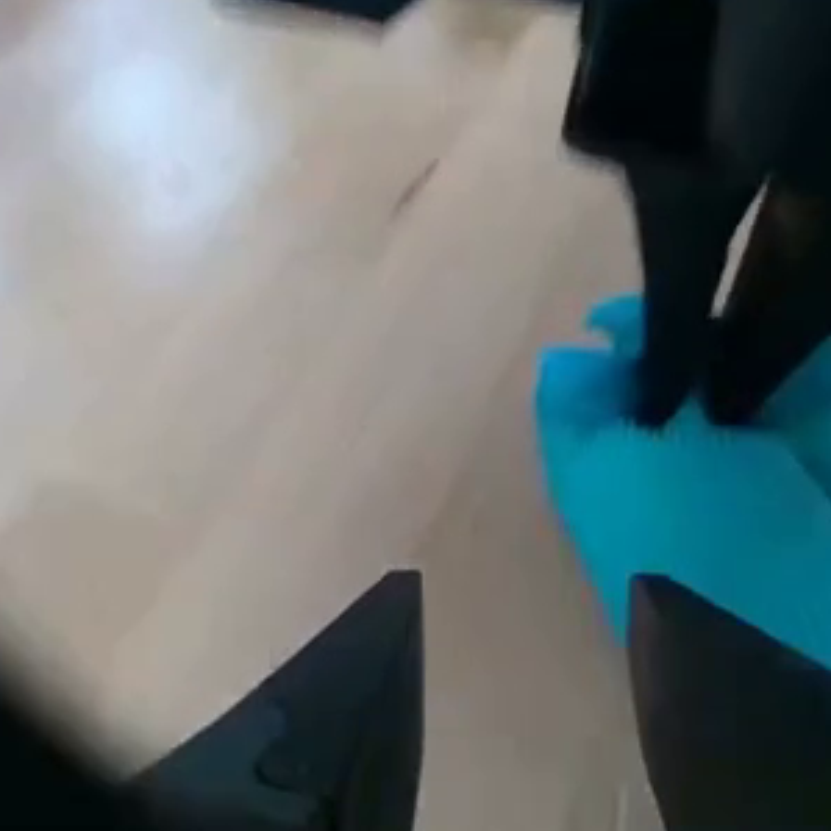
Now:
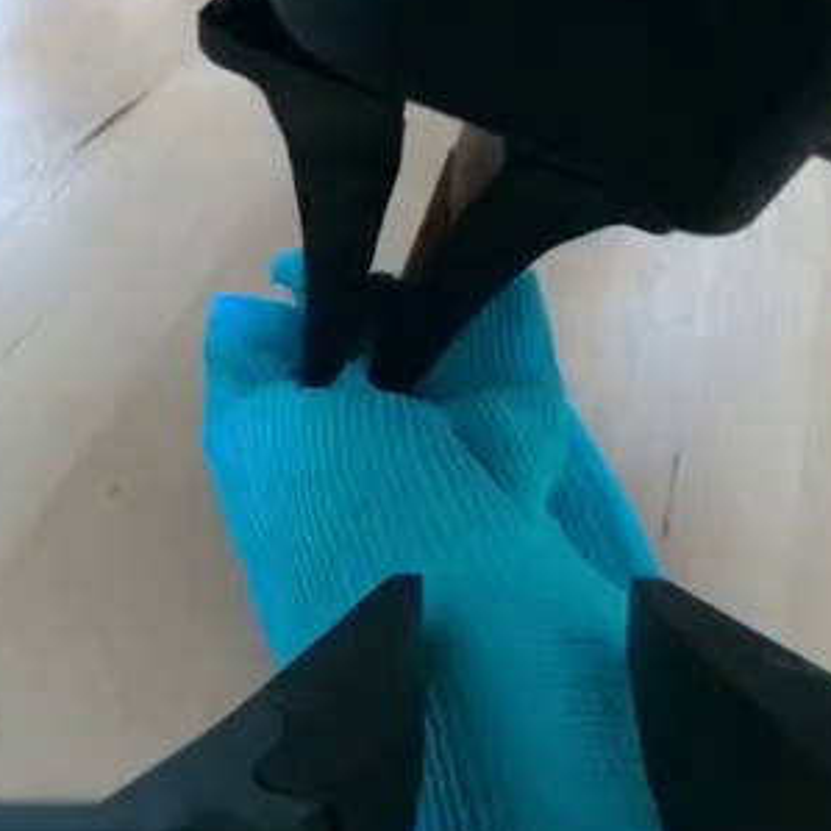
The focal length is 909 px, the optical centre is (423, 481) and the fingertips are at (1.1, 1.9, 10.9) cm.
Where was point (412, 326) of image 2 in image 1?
[745, 362]
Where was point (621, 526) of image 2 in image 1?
out of view
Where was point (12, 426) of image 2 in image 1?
[376, 484]
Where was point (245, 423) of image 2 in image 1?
[589, 467]
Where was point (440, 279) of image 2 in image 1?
[771, 314]
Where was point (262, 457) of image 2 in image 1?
[610, 497]
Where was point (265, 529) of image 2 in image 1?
[619, 567]
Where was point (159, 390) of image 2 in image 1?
[498, 440]
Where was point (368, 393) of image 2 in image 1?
[706, 428]
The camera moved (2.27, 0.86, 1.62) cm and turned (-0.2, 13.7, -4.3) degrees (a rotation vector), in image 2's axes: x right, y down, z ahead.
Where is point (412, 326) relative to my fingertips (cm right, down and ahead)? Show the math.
Match in image 1: (745, 362)
Lens distortion: small
Corrected for the turn = (745, 362) rotated by (0.2, -13.7, 4.3) degrees = (523, 381)
Shift in x = 523 − 412 = 111 px
Pixels from centre = 523 − 423 = 100 px
Depth = (focal length × move right − pixels from centre × move ahead) ÷ shift = (909 × 2.27 − 100 × 1.62) ÷ 111 = (2063.43 − 162) ÷ 111 = 1901.43 ÷ 111 = 17.1 cm
Right of the camera = (x − centre x) × depth ÷ focal length = (412 − 423) × 17.1 ÷ 909 = -0.2 cm
Down from the camera = (y − centre y) × depth ÷ focal length = (326 − 481) × 17.1 ÷ 909 = -2.9 cm
Offset = (right, down, depth) − fingertips = (-0.2, -2.9, 17.1) − (1.1, 1.9, 10.9) = (-1.3, -4.8, 6.2) cm
Would the fingertips close on that exact spot? no
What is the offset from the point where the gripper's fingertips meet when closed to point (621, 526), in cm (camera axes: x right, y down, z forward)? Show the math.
Match in image 1: out of view, so can't triangulate
Depth by eye ≈ 17.3 cm
Right of the camera = (x − centre x) × depth ÷ focal length = (621 − 423) × 17.3 ÷ 909 = 3.8 cm
Down from the camera = (y − centre y) × depth ÷ focal length = (526 − 481) × 17.3 ÷ 909 = 0.9 cm
Offset = (right, down, depth) − fingertips = (3.8, 0.9, 17.3) − (1.1, 1.9, 10.9) = (2.7, -1.0, 6.4) cm
Would the fingertips close on that exact spot? no
